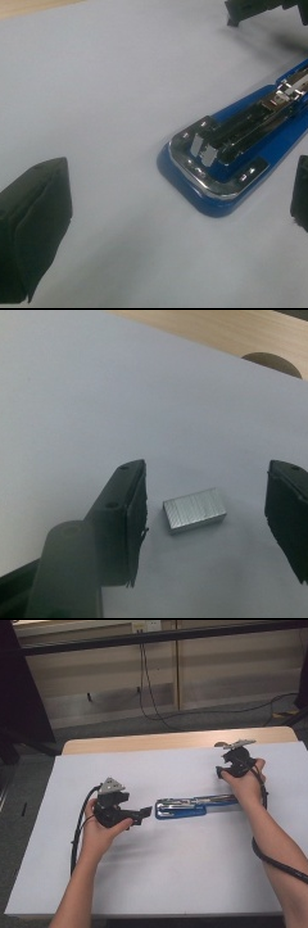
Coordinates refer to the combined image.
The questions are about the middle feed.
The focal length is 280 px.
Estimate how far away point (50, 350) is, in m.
0.162
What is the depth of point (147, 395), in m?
0.151
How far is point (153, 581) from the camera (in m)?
0.105
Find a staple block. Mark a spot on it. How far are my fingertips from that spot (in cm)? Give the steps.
Where the fingertips would meet: pixel (204, 479), depth ≈ 11.2 cm
Staple block: pixel (195, 510), depth ≈ 11.3 cm
Forward = object depth - fingertip depth = 11.3 - 11.2 = 0.1 cm
Right of the fingertips ≈ -0.3 cm
Down from the fingertips ≈ 1.3 cm
Straight-line distance = √(forward² + right² + down²) = √(0.1² + (-0.3)² + 1.3²) = 1.3 cm
